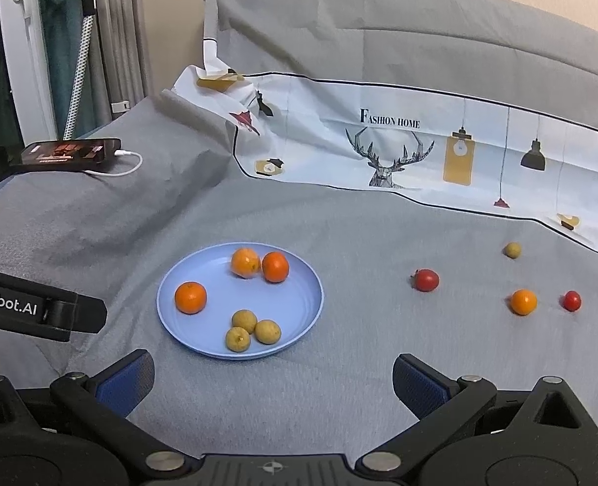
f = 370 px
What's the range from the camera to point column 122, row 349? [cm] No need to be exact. Approx. 37 centimeters
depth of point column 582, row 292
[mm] Approx. 458 millimeters
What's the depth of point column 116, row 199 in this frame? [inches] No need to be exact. Approx. 17 inches
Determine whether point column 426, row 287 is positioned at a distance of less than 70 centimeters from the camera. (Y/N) Y
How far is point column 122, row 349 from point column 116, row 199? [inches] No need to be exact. Approx. 7 inches
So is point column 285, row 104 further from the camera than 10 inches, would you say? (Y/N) Y
